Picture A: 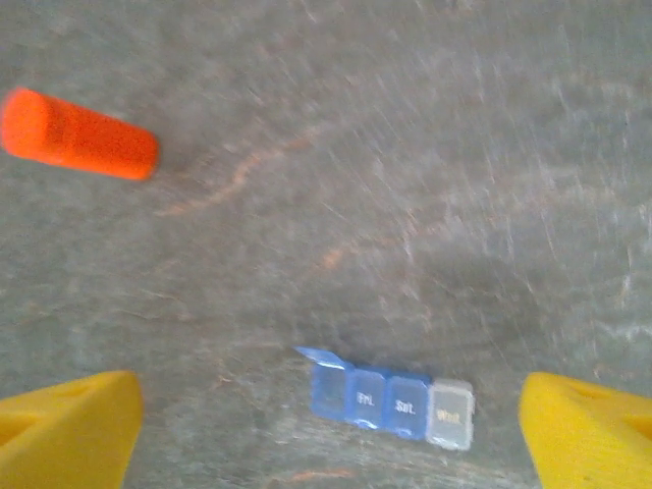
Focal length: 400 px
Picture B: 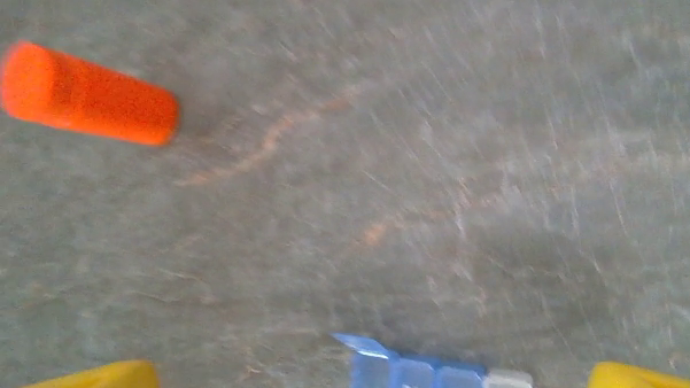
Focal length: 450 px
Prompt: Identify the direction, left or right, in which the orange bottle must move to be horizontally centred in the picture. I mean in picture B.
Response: Right

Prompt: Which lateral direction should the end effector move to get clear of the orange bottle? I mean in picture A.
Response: Right

